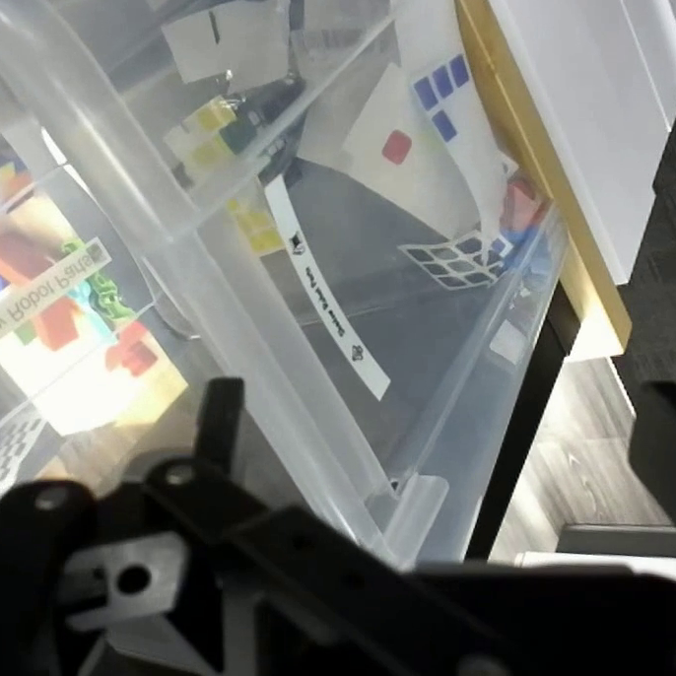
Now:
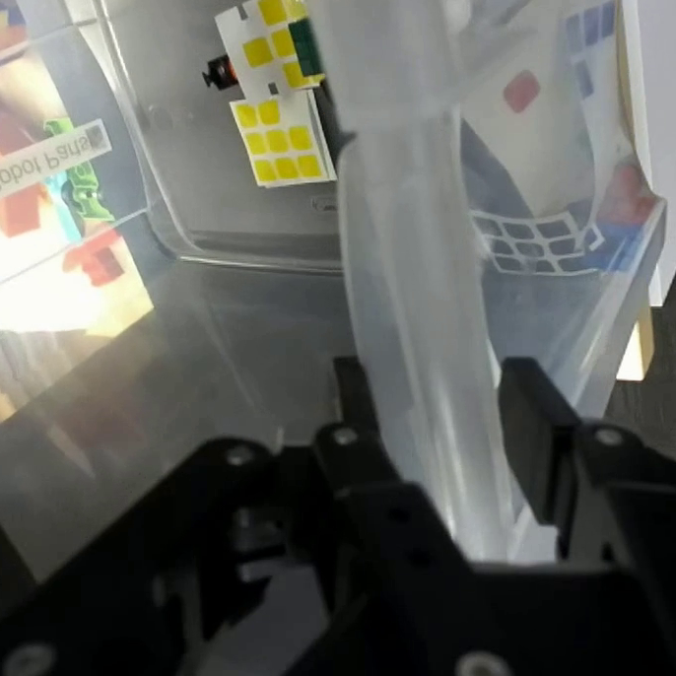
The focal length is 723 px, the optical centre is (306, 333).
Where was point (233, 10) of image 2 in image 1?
[176, 128]
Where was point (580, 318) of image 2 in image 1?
[494, 314]
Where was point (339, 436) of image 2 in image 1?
on the gripper
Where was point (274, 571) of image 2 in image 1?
on the gripper
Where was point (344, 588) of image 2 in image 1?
on the gripper
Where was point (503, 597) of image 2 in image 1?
on the gripper
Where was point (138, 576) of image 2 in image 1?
on the gripper
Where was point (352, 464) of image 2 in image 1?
on the gripper
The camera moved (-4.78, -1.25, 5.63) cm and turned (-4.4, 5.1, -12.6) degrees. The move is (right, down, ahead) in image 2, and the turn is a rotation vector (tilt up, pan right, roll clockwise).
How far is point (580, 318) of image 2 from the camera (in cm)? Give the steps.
Match in image 1: (494, 314)
Lens distortion: small
Without the rotation = (494, 314) rotated by (4.4, -5.1, 12.6) degrees = (433, 293)
Disparity in x = 433 - 580 = -147 px
Pixels from centre = 433 - 306 = 127 px
Depth = (focal length · move right - pixels from centre · move ahead) / disparity = (723 · (-4.78) - 127 · 5.63) / (-147) = (-3455.94 - 715.01) / (-147) = -4170.95 / (-147) = 28.4 cm
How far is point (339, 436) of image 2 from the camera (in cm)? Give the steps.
Match in image 1: it moves with the camera, so can't triangulate
Depth by eye ≈ 12.6 cm
